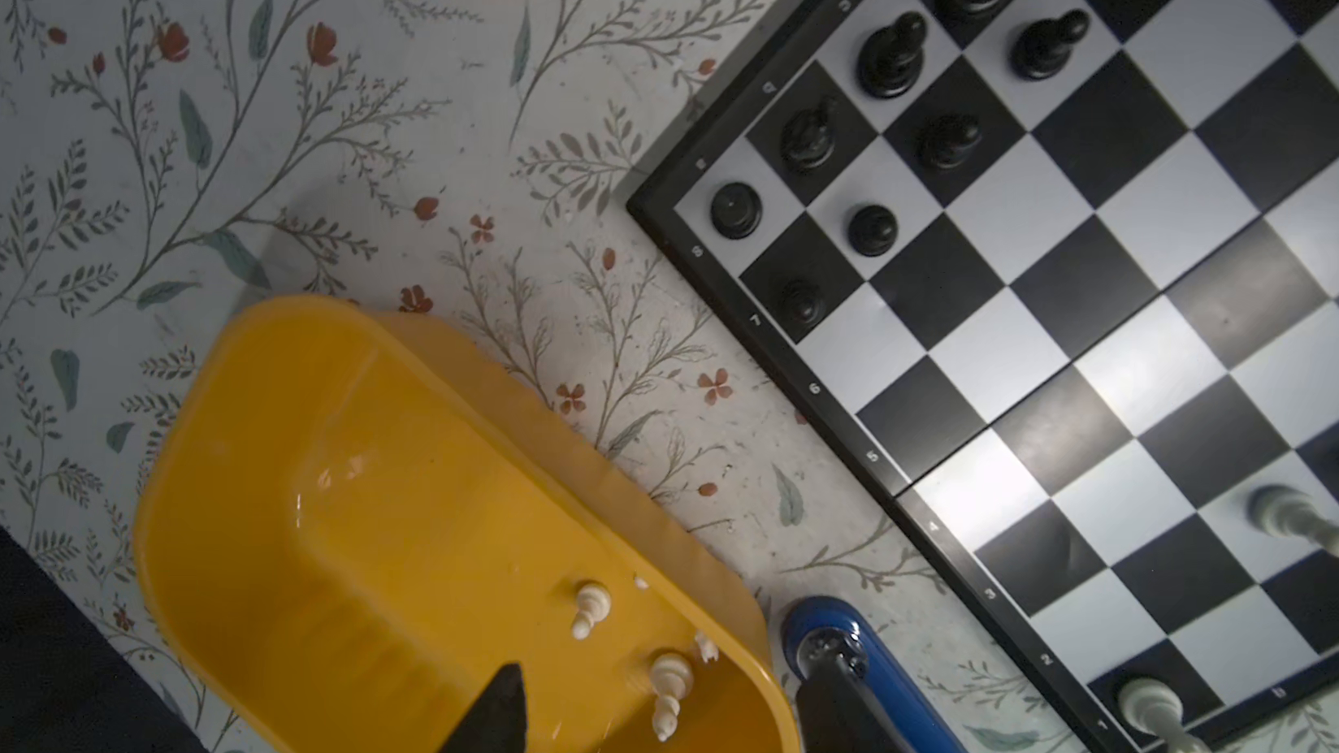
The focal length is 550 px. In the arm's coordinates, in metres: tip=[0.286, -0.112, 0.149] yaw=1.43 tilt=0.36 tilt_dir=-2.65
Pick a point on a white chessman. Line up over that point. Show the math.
White chessman: pixel (1148, 701)
Spot straight below the gripper: (729, 450)
Offset right in the picture ~ 0.152 m
Offset up in the picture ~ -0.071 m
Picture right, in the arm's axes = (cos(yaw), sin(yaw)) = (cos(1.43), sin(1.43)) = (0.140, 0.990)
Picture up, in the arm's axes = (-sin(yaw), cos(yaw)) = (-0.990, 0.140)
Move = offset right * picture right + offset up * picture up = 0.152 * (0.140, 0.990) + (-0.071) * (-0.990, 0.140) = (0.092, 0.141) m
Goal = tip + move = (0.286, -0.112) + (0.092, 0.141) = (0.378, 0.029) m
Length of the move = sqrt(0.092**2 + 0.141**2) = 0.168 m
Lined up already (within 0.02 m)? 0.168 >= 0.02, so no
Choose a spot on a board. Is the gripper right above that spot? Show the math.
Board: pixel (1137, 332)
Spot straight below the gripper: (729, 450)
Offset right in the picture ~ 0.132 m
Offset up in the picture ~ 0.050 m
Picture right, in the arm's axes = (cos(yaw), sin(yaw)) = (cos(1.43), sin(1.43)) = (0.140, 0.990)
Picture up, in the arm's axes = (-sin(yaw), cos(yaw)) = (-0.990, 0.140)
Move = offset right * picture right + offset up * picture up = 0.132 * (0.140, 0.990) + 0.050 * (-0.990, 0.140) = (-0.031, 0.138) m
Goal = tip + move = (0.286, -0.112) + (-0.031, 0.138) = (0.255, 0.026) m
Length of the move = sqrt((-0.031)**2 + 0.138**2) = 0.141 m
Lined up (within 0.02 m)? 0.141 >= 0.02, so no
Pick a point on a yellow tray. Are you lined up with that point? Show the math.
Yellow tray: pixel (379, 515)
Spot straight below the gripper: (729, 450)
Offset right in the picture ~ -0.166 m
Offset up in the picture ~ -0.039 m
Picture right, in the arm's axes = (cos(yaw), sin(yaw)) = (cos(1.43), sin(1.43)) = (0.140, 0.990)
Picture up, in the arm's axes = (-sin(yaw), cos(yaw)) = (-0.990, 0.140)
Move = offset right * picture right + offset up * picture up = -0.166 * (0.140, 0.990) + (-0.039) * (-0.990, 0.140) = (0.015, -0.170) m
Goal = tip + move = (0.286, -0.112) + (0.015, -0.170) = (0.301, -0.282) m
Length of the move = sqrt(0.015**2 + (-0.170)**2) = 0.171 m
Lined up (within 0.02 m)? 0.171 >= 0.02, so no
